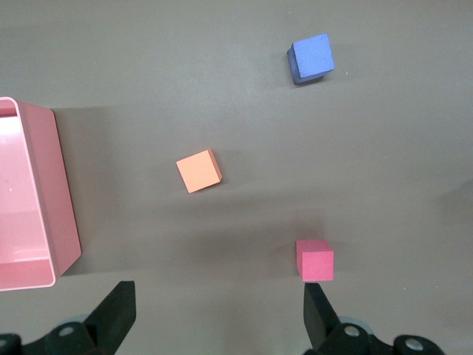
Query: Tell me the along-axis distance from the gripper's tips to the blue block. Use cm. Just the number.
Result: 32.9
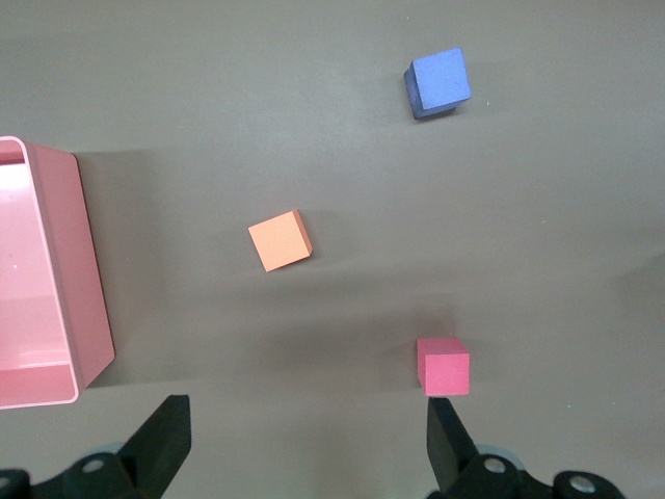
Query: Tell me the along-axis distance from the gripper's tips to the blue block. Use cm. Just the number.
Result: 32.9
